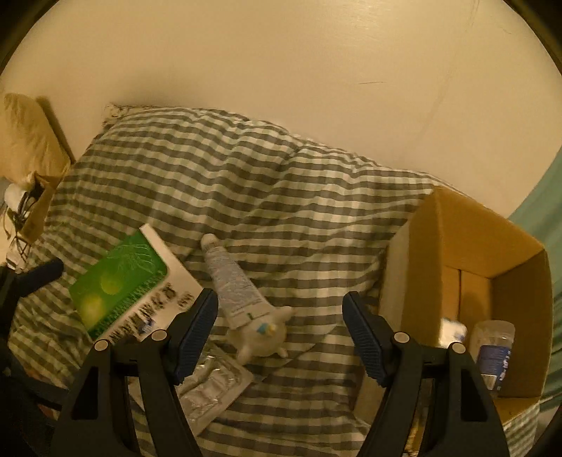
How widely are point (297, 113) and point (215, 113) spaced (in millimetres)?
116

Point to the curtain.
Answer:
[541, 210]

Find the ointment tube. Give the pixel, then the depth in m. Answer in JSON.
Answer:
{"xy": [233, 281], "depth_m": 0.157}

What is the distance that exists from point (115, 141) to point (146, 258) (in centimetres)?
19.7

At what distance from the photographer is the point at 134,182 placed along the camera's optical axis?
193mm

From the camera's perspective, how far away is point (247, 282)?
16.0cm

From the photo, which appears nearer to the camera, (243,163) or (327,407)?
(327,407)

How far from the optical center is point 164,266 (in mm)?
124

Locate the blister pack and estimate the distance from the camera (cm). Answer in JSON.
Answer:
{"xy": [211, 390], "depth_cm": 13.5}

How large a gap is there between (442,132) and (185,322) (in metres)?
0.359

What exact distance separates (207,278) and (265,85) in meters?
0.249

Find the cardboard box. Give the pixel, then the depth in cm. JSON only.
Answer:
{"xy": [456, 239], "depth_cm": 15.8}

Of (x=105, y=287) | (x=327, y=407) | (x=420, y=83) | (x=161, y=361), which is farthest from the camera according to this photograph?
(x=420, y=83)

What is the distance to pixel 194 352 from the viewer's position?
0.253ft

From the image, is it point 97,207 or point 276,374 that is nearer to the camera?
point 276,374

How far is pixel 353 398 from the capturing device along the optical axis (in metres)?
0.145

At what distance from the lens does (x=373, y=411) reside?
10.1 centimetres

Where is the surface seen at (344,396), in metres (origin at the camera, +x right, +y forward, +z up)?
(0.056, 0.148, -0.142)

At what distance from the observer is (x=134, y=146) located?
201 mm

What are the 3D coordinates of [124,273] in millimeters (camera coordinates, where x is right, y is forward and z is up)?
(-102, 113, -25)

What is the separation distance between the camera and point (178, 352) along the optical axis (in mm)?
66
